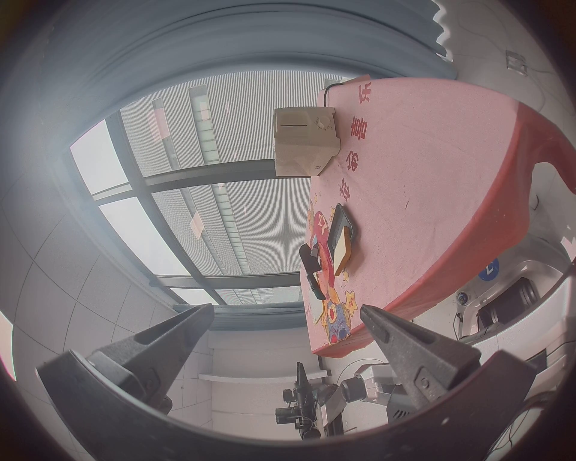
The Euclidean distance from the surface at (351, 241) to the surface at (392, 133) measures 211 mm.
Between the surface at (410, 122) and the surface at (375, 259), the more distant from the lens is the surface at (375, 259).
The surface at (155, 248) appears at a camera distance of 1452 mm.
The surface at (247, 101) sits 653 mm from the camera.
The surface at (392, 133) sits 168 mm from the camera.
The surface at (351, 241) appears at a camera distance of 309 mm.
